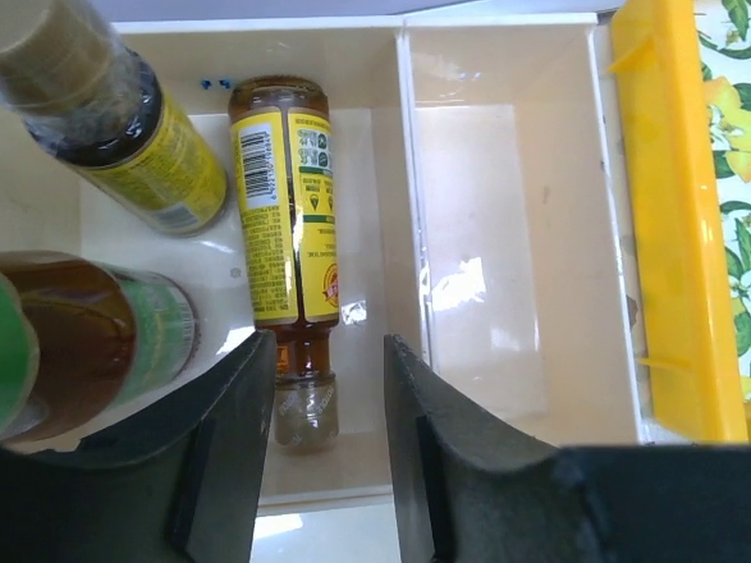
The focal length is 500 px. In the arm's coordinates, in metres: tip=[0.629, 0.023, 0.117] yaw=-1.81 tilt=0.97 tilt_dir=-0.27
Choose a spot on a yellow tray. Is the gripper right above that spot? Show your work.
Yellow tray: pixel (699, 403)
Where the gripper would land: (326, 336)
Offset right in the image ≈ 0.151 m
Offset up in the image ≈ -0.027 m
Image right, in the arm's axes = (cos(yaw), sin(yaw)) = (cos(-1.81), sin(-1.81)) = (-0.237, -0.972)
Image up, in the arm's axes = (-sin(yaw), cos(yaw)) = (0.972, -0.237)
Move = offset right × image right + offset up × image up = 0.151 × (-0.237, -0.972) + (-0.027) × (0.972, -0.237) = (-0.062, -0.140) m
Goal = tip + move = (0.629, 0.023) + (-0.062, -0.140) = (0.567, -0.117) m
Distance to move = √((-0.062)² + (-0.140)²) = 0.153 m
Lined up (within 0.02 m)? 0.153 ≥ 0.02, so no
